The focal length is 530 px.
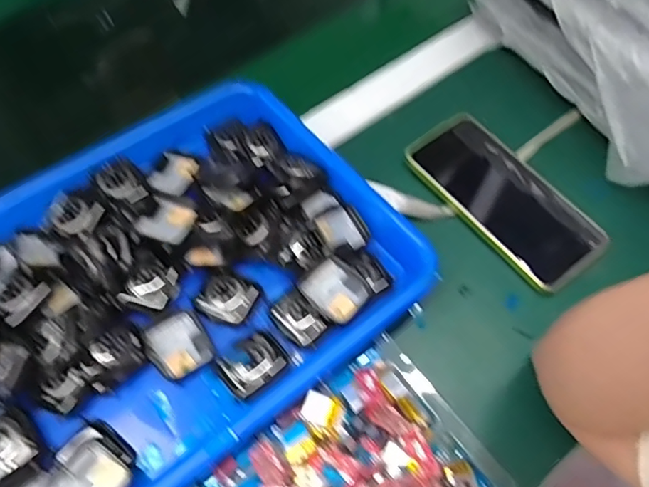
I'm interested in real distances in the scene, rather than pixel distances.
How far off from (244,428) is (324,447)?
5.1 centimetres

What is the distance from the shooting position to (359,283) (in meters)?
0.361

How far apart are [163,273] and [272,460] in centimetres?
14.3

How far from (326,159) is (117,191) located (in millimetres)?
156

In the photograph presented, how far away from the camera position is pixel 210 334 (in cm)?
35.4

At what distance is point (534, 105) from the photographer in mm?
487

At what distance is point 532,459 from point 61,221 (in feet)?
1.128

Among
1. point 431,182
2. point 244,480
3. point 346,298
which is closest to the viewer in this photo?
point 244,480

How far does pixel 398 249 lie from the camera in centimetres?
38.2

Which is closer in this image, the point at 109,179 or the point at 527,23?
the point at 109,179

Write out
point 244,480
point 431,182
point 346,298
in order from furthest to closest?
point 431,182 > point 346,298 > point 244,480

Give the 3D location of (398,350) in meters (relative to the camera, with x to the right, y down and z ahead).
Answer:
(0.050, 0.072, 0.358)

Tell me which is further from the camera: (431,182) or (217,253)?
(431,182)

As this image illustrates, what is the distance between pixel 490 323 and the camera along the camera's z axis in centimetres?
38.5

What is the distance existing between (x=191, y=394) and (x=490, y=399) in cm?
19.2

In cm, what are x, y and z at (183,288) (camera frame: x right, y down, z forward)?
(-9.6, 3.1, 36.4)

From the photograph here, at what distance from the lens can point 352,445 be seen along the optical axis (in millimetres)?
330

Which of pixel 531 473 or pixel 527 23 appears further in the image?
pixel 527 23

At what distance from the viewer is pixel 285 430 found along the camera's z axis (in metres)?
0.328

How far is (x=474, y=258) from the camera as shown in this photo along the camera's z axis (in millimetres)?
404

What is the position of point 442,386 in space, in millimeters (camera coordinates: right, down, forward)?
(78, 94, 351)

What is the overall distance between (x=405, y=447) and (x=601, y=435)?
0.109 metres

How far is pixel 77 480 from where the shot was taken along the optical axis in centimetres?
29.9
